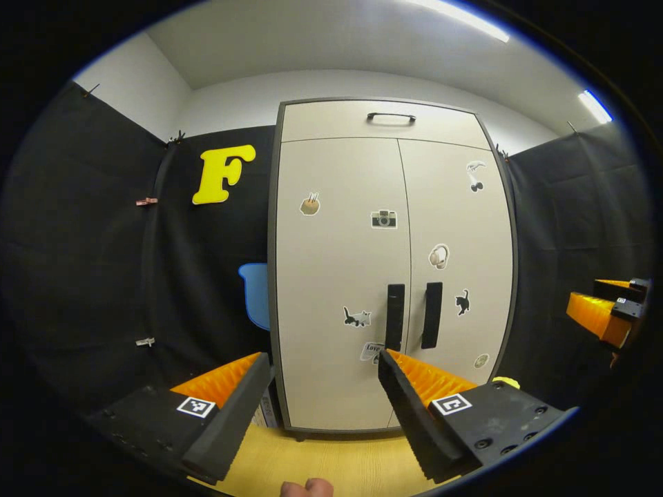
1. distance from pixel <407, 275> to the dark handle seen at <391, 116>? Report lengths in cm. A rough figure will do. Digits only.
41
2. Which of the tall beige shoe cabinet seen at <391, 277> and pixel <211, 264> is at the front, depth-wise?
tall beige shoe cabinet seen at <391, 277>
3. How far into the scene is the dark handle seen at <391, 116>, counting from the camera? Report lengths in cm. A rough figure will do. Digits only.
42
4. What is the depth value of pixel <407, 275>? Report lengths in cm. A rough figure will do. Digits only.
39
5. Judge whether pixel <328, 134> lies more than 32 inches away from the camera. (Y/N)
N
